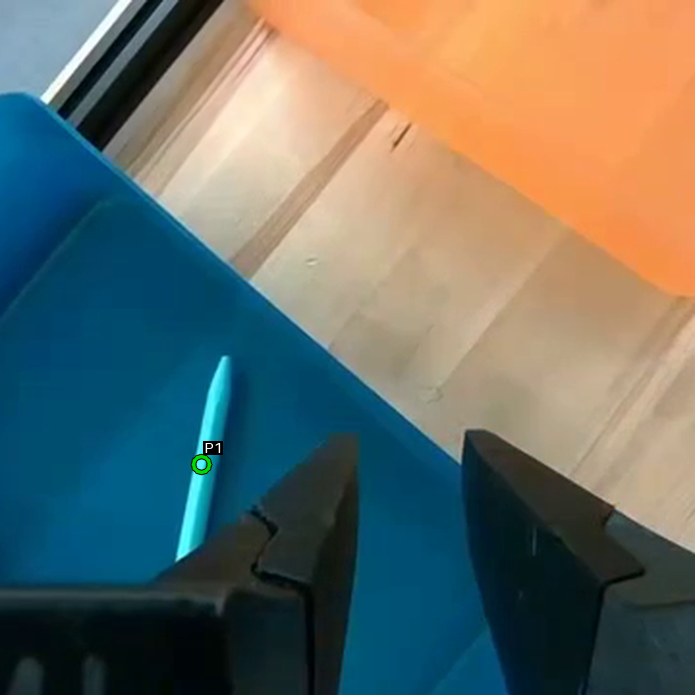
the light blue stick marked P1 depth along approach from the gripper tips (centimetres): 12
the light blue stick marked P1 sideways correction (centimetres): left by 7
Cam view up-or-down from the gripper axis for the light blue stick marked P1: down
